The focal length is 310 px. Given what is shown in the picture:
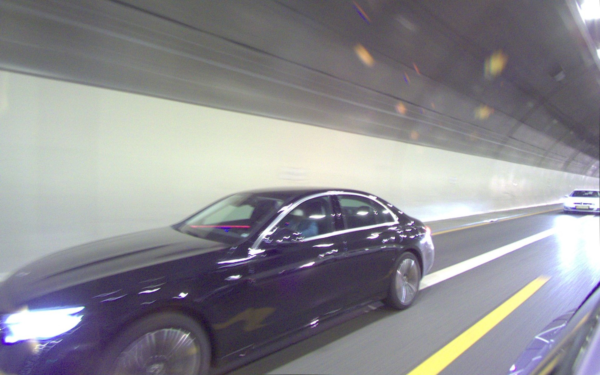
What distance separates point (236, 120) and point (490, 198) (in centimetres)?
1642

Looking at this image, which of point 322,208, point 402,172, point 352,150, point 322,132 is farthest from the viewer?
point 402,172

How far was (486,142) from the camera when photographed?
15987 mm

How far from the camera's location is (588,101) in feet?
63.3

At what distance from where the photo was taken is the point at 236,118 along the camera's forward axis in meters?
7.03

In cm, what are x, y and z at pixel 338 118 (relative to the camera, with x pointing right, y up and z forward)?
(123, 182, 896)

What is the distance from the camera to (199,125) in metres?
6.54

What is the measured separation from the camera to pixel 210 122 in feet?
21.9

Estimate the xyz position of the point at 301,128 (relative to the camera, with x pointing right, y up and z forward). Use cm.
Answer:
(14, 143, 827)

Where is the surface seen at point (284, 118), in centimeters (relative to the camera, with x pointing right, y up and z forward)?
(-30, 158, 782)

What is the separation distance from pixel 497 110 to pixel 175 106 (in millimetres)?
14636

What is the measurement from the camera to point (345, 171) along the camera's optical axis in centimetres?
978

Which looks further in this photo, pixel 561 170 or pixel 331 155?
pixel 561 170

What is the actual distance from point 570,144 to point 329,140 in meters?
27.8

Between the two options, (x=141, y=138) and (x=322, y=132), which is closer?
(x=141, y=138)

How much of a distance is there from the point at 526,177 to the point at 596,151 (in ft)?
64.5

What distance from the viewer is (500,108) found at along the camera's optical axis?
47.4ft

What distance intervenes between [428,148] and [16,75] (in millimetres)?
12562

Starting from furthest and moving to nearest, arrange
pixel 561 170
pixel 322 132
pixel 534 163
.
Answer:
pixel 561 170, pixel 534 163, pixel 322 132

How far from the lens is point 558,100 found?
17146mm

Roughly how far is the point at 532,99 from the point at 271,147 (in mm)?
14944

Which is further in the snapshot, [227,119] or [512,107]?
[512,107]

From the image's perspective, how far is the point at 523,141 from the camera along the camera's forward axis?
19.1 metres
